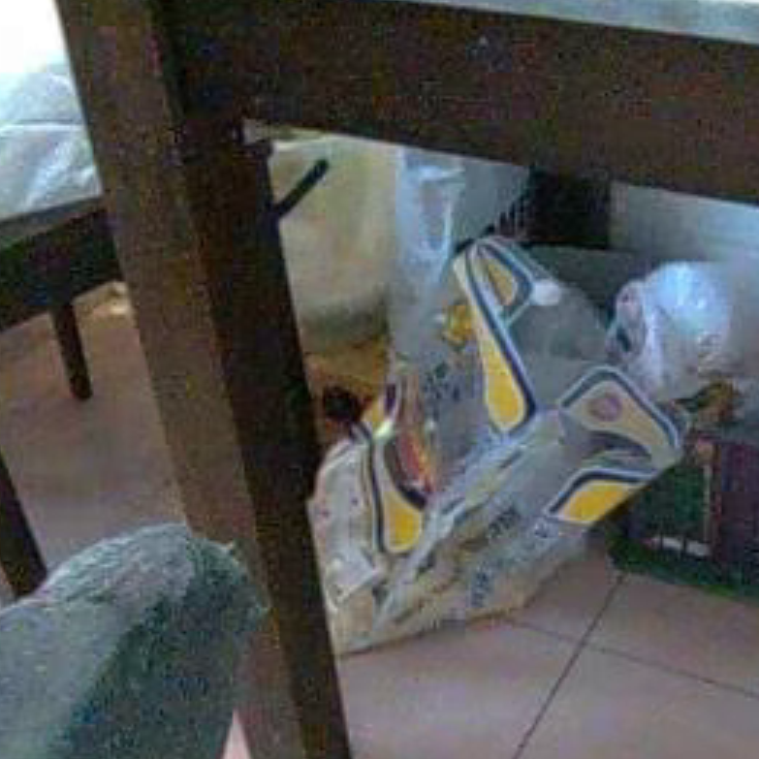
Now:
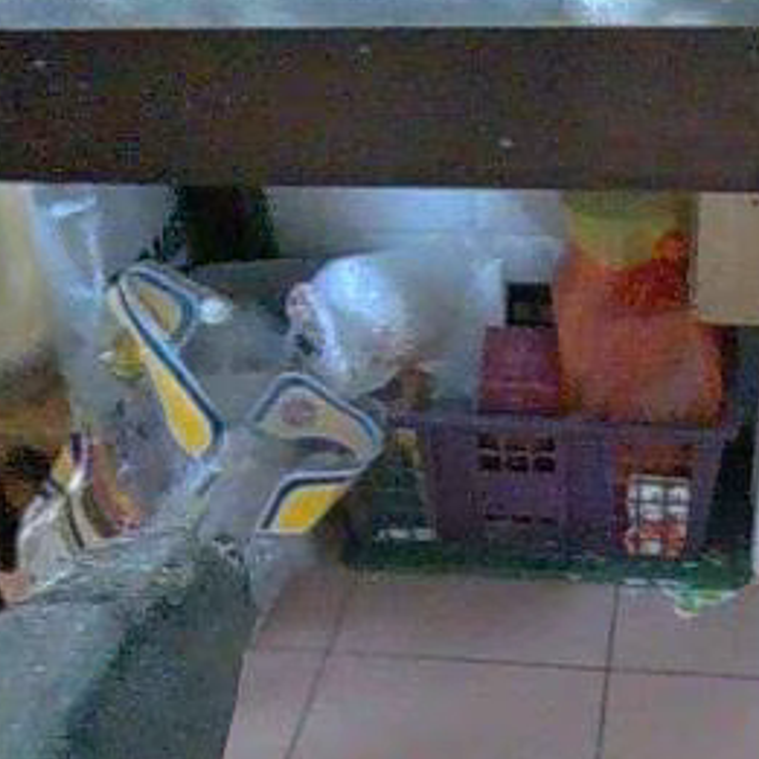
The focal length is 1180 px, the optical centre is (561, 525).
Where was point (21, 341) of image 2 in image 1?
[358, 289]
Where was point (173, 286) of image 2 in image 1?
[515, 263]
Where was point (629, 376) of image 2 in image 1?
out of view
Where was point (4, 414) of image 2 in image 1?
[328, 353]
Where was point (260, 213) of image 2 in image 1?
[603, 205]
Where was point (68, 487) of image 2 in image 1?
[375, 433]
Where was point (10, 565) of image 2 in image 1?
[310, 494]
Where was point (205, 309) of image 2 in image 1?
[538, 290]
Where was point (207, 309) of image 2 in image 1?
[540, 290]
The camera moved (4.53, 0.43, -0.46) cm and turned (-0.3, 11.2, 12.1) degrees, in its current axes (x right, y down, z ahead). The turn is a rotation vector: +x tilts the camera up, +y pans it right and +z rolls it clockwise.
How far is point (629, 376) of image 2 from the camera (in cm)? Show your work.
Match in image 1: out of view, so can't triangulate
Depth by eye ≈ 105.3 cm
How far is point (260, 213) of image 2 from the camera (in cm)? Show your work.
Match in image 1: (603, 205)
Lens distortion: small
With the camera's turn undone = (603, 205) rotated by (0.3, -11.2, -12.1) degrees = (302, 216)
Disparity in x = 302 - 260 = 42 px
Pixels from centre = 302 - 561 = -259 px
Depth = (focal length · move right - pixels from centre · move ahead) / disparity = (1180 · 4.53 - (-259) · (-0.46)) / 42 = (5345.4 - 119.14) / 42 = 5226.26 / 42 = 124.4 cm
